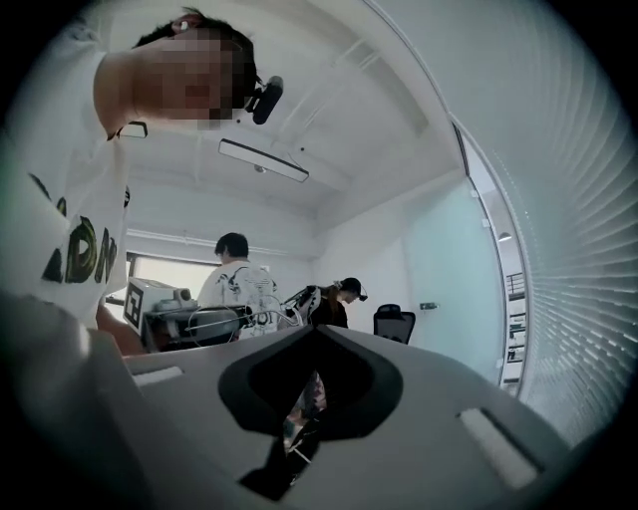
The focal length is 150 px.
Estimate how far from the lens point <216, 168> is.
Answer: Its depth is about 2.37 metres.
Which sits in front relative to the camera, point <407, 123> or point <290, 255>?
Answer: Point <407, 123> is closer.
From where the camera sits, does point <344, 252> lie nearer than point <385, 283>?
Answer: No
